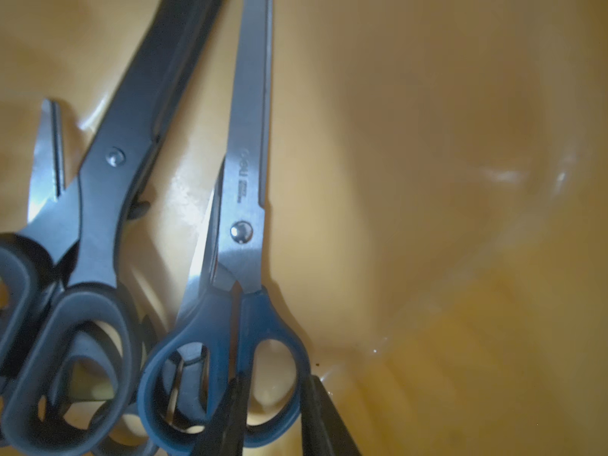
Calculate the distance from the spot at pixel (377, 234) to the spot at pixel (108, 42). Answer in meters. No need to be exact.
Approximately 0.12 m.
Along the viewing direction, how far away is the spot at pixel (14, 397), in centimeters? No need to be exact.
Approximately 7 cm.
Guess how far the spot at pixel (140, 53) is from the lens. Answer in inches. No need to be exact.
Approximately 3 in.
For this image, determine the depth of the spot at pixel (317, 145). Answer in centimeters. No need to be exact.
Approximately 10 cm.
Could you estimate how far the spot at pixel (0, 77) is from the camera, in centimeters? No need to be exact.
Approximately 7 cm.
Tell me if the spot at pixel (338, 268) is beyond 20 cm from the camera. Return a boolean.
False
